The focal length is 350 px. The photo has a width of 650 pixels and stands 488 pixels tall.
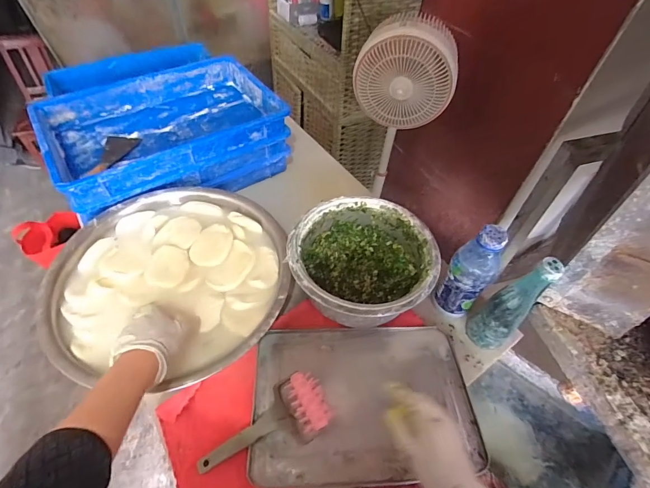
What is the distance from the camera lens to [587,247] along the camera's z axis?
44.2 cm

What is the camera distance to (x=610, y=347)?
53.4 cm

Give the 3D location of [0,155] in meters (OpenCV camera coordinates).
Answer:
(-1.707, -0.464, 1.850)

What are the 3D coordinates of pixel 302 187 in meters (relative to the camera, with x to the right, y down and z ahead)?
(-0.064, -0.162, 1.011)

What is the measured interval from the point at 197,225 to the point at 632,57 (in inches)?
34.56

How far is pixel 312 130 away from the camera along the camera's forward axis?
1.516 metres

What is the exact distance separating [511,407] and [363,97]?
848mm

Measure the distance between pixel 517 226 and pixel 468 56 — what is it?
59.4cm

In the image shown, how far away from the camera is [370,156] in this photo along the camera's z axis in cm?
151.4

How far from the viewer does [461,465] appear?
0.405 meters

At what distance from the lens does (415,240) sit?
25.64 inches

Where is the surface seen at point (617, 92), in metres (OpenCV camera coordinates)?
(0.571, -0.297, 0.686)

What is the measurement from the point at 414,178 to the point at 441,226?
238mm

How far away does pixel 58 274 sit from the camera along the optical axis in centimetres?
56.4

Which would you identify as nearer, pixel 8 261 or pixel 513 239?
pixel 513 239

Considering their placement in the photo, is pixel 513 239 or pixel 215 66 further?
pixel 513 239

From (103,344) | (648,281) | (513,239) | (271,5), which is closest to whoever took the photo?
(648,281)

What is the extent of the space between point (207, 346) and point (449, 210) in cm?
111.9

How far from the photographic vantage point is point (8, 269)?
150.4 centimetres

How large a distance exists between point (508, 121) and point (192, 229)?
3.158 feet

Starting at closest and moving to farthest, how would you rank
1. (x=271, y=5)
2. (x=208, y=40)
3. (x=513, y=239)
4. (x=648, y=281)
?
(x=648, y=281) < (x=513, y=239) < (x=271, y=5) < (x=208, y=40)

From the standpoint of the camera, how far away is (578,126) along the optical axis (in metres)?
0.799

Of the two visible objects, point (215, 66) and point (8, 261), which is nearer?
point (215, 66)
